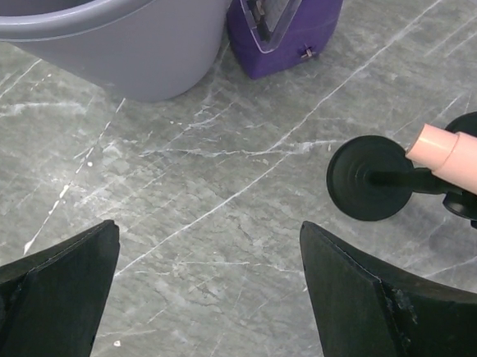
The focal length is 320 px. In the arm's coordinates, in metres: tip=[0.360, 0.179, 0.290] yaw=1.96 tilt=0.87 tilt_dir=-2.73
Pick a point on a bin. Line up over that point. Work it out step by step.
Bin: pixel (115, 33)
Where the gripper would land: (224, 199)
Error right in the picture ~ -0.055 m
Error up in the picture ~ 0.105 m
Picture right, in the arm's axes = (cos(yaw), sin(yaw)) = (cos(1.96), sin(1.96)) = (-0.379, 0.925)
Picture up, in the arm's axes = (-sin(yaw), cos(yaw)) = (-0.925, -0.379)
Move = error right * picture right + error up * picture up = -0.055 * (-0.379, 0.925) + 0.105 * (-0.925, -0.379) = (-0.076, -0.091) m
Target = tip + move = (0.360, 0.179) + (-0.076, -0.091) = (0.284, 0.088) m
Distance to move = sqrt((-0.076)**2 + (-0.091)**2) = 0.119 m
Lined up before moving (within 0.02 m)? 0.119 >= 0.02, so no
